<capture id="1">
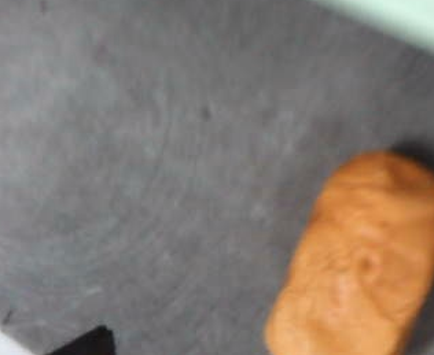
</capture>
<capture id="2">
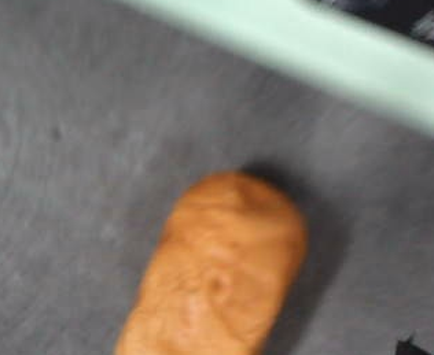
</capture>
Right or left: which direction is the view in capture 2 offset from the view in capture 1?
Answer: Right
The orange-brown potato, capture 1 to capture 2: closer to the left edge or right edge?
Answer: Left edge
